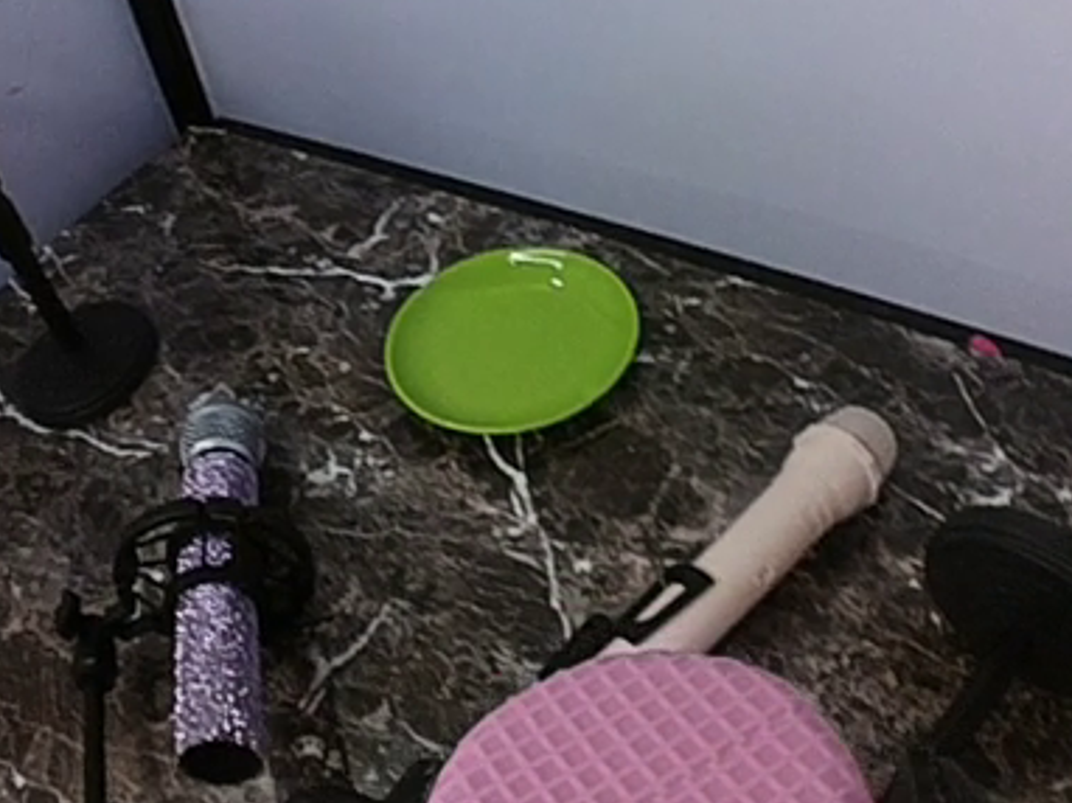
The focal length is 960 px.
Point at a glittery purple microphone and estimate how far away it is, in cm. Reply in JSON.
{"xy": [220, 703], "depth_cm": 33.2}
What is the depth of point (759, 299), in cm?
59.5
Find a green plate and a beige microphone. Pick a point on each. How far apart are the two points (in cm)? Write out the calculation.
Green plate: pixel (520, 332), depth ≈ 56.9 cm
Beige microphone: pixel (837, 464), depth ≈ 44.8 cm
Difference across the image ≈ 18.0 cm
Depth difference = 56.9 - 44.8 = 12.1 cm
Total distance = √(difference across the image² + depth difference²) = √(18.0² + 12.1²) = 21.7 cm
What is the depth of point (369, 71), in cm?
69.7
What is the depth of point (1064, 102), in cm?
46.3
